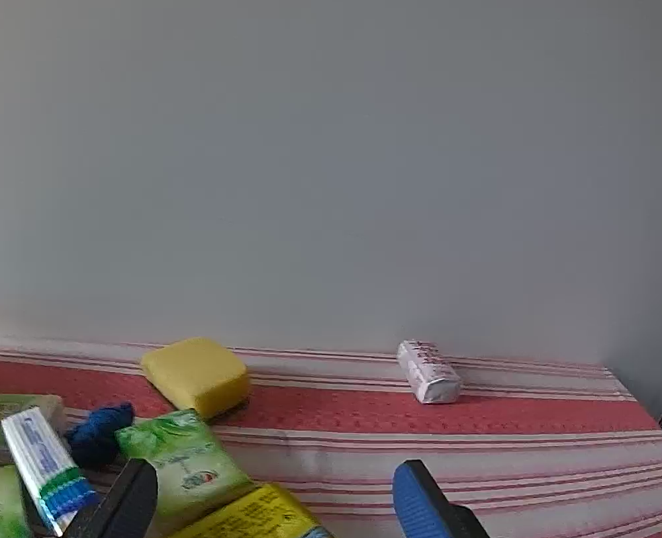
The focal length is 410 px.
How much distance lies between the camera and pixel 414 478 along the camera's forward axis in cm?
9.5

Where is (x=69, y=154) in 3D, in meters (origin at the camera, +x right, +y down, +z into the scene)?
(-0.217, -0.112, 0.297)

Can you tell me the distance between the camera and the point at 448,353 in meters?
0.430

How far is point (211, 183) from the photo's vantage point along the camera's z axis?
333mm

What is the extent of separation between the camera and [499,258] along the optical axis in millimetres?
406

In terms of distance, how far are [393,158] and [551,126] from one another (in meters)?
0.182

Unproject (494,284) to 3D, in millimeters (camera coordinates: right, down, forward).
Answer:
(174, 9, 415)

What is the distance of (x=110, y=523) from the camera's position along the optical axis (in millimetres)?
66

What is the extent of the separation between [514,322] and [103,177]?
0.441 meters

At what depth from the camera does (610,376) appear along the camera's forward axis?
42.4cm

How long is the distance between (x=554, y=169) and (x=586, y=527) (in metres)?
0.333

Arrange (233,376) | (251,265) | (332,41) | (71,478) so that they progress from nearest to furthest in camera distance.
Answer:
(71,478), (233,376), (332,41), (251,265)

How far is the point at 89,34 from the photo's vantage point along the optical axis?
10.41 inches

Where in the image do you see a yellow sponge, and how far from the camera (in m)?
(196, 374), 0.262 m

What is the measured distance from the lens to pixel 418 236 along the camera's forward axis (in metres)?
0.383

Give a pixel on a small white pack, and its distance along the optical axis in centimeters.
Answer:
[427, 371], 31.8 centimeters

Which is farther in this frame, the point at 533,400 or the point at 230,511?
the point at 533,400

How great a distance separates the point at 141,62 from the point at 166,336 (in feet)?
0.840

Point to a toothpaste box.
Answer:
(47,470)

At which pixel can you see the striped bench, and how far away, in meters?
[468,464], 0.256 meters

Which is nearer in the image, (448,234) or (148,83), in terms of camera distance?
(148,83)
